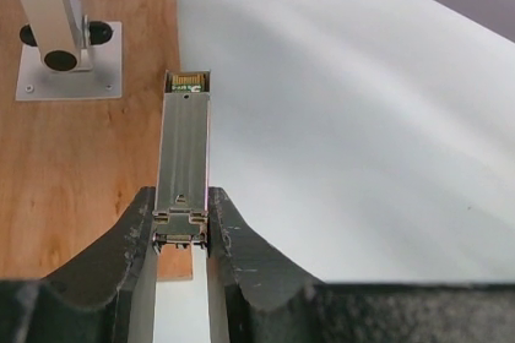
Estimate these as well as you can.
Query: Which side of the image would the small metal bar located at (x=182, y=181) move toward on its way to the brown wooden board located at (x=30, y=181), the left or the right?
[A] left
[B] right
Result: [A] left
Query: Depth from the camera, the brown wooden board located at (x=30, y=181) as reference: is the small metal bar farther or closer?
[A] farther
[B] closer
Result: [B] closer
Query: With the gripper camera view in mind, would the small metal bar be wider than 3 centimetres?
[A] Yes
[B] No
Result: [B] No
